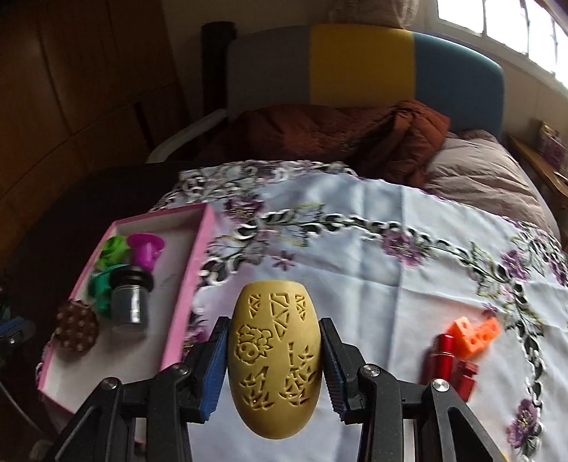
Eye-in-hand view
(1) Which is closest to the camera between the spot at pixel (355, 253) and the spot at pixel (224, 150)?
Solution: the spot at pixel (355, 253)
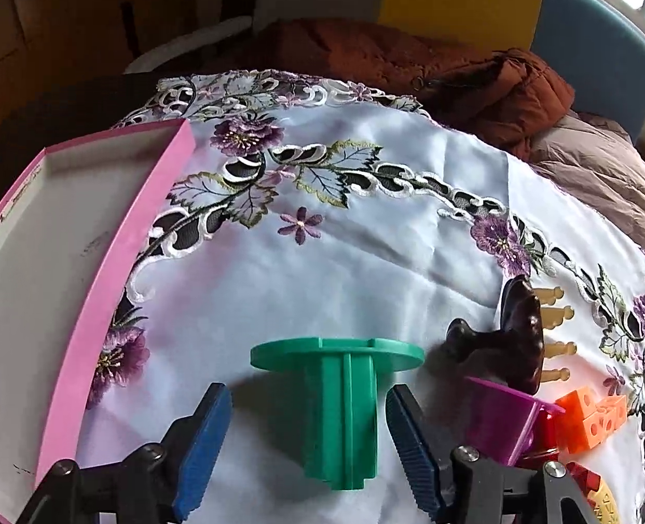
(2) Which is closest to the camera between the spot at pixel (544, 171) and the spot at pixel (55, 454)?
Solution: the spot at pixel (55, 454)
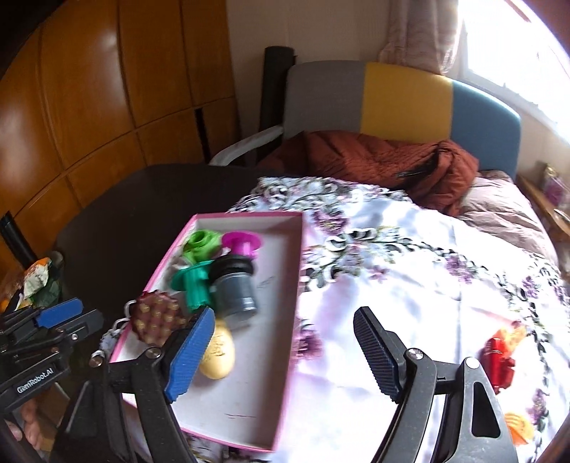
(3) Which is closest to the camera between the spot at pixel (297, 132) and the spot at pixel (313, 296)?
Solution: the spot at pixel (313, 296)
